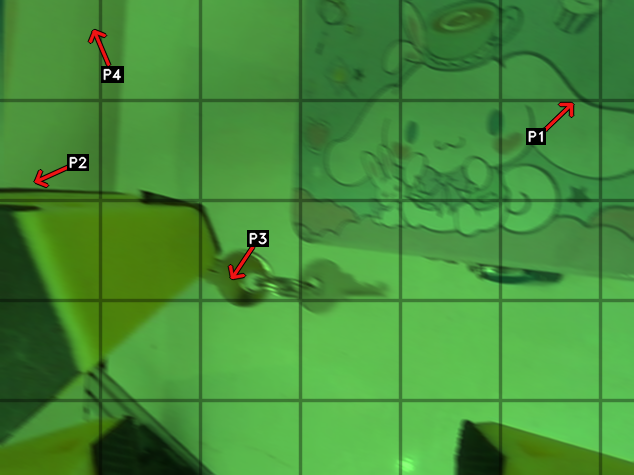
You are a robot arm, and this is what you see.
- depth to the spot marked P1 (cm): 15
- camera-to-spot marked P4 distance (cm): 71
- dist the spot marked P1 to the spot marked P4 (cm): 72
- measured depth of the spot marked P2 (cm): 68
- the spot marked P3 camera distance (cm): 13
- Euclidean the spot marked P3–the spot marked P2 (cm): 66
